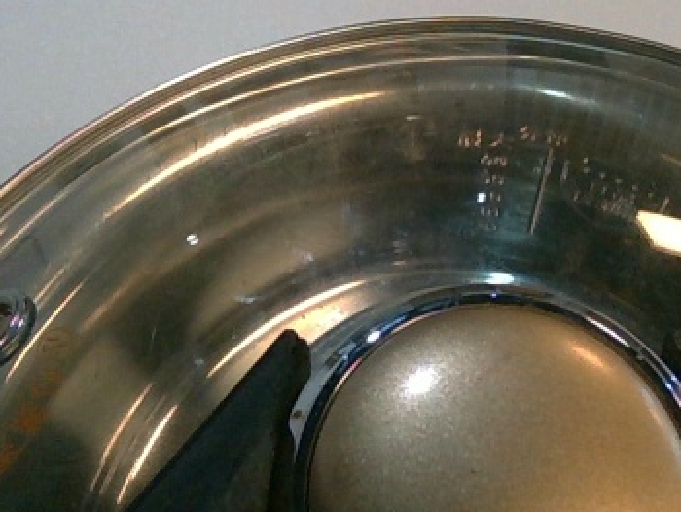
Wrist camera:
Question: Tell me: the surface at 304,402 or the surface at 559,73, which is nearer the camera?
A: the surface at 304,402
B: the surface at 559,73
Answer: A: the surface at 304,402

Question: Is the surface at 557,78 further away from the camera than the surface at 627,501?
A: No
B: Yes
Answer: B: Yes

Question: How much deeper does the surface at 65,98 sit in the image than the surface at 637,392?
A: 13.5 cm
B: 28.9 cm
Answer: B: 28.9 cm

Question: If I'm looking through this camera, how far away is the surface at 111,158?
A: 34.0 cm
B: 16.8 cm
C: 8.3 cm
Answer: B: 16.8 cm

